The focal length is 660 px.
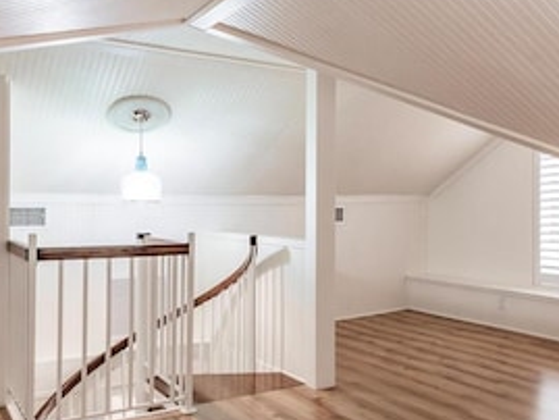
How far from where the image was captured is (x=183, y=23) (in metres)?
3.19

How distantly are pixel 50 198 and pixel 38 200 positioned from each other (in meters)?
0.09

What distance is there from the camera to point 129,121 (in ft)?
16.6

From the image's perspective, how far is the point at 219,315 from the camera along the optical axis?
18.5ft

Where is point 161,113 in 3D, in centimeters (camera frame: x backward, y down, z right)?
(-509, -72, -85)

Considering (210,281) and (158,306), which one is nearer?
(158,306)

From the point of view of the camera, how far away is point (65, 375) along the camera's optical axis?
20.1ft

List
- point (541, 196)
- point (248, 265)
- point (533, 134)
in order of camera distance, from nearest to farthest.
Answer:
point (533, 134) → point (248, 265) → point (541, 196)

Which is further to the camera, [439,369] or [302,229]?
[302,229]

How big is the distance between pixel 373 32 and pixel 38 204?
3.93 m

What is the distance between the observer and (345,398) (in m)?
4.26

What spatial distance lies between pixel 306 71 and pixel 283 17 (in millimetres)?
1937

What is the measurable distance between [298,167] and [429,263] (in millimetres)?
2374

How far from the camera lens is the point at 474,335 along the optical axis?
19.8 feet

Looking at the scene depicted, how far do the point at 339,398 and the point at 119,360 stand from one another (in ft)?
6.14

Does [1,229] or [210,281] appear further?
[210,281]

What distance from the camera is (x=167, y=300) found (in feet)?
15.3

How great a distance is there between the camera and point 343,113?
5648 millimetres

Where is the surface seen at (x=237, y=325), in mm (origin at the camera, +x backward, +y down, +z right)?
(-5324, 911, -306)

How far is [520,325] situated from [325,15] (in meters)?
4.46

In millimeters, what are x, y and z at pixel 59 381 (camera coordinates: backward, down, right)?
(-4168, 1025, -1291)

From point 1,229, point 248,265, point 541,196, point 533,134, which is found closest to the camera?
point 533,134

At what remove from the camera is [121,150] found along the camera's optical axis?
17.8 feet
